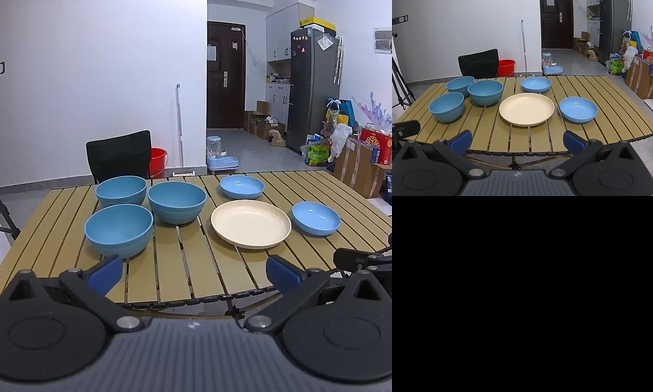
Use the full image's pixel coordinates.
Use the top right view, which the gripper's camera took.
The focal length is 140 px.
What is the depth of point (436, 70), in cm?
207.1
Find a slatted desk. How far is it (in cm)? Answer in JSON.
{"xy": [602, 98], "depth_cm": 55.7}
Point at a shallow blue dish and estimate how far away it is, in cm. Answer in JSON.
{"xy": [578, 109], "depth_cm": 48.9}
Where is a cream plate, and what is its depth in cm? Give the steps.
Pixel: (527, 109)
Edges: (499, 107), (553, 111)
Apparent size = √((553 - 499)² + (111 - 107)²) = 54 px
Actual size ≈ 19.4 cm
Depth = focal length × actual size / apparent size = 140 × 19.4 / 54 = 50.3 cm
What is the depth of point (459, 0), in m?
1.494
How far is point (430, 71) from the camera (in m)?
2.091
